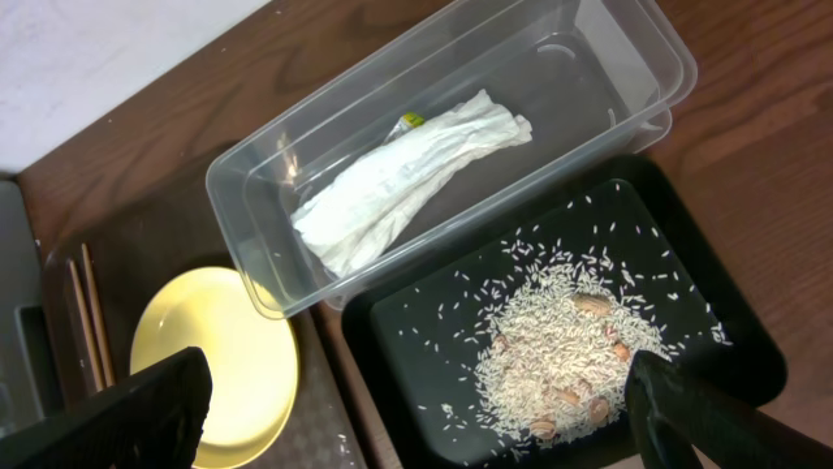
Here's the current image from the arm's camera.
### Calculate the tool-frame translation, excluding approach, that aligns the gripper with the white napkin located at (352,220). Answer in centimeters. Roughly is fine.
left 5 cm, then down 7 cm

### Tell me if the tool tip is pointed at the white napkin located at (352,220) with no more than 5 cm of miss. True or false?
false

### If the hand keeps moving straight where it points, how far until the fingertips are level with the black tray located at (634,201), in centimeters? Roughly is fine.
24 cm

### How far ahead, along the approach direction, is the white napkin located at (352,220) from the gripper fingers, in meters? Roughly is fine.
0.25 m

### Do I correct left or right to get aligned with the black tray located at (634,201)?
right

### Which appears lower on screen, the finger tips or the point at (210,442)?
the point at (210,442)

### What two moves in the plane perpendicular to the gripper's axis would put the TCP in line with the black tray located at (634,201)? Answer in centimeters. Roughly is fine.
right 17 cm, then down 4 cm

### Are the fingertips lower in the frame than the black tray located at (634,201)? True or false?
true

